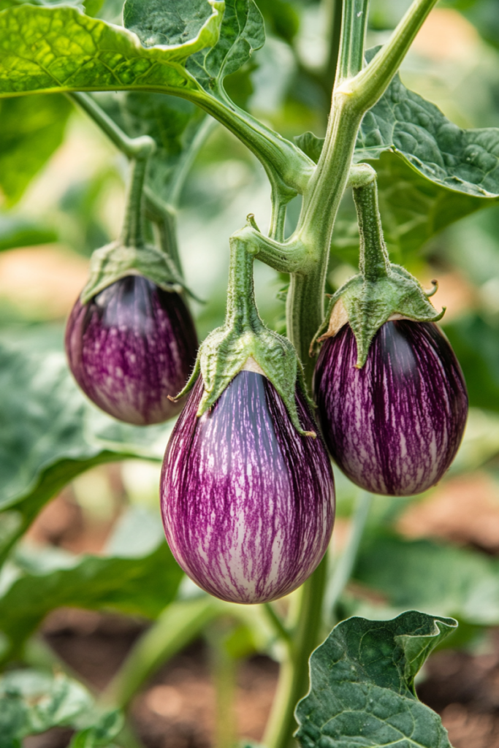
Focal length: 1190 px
How long is the green calyx seen at <245, 344> physically? A rough figure will do.
about 91 millimeters
what is distance of the green calyx seen at <245, 344> to the camera
A rough figure will do.
about 524 millimeters
Grasp planning: width of the purple eggplant seen at <246, 492>? A rough figure will do.
about 75 millimeters
Let me check the distance from the green calyx seen at <245, 344> to the purple eggplant seen at <246, 492>. A rough figure will do.
about 66 millimeters
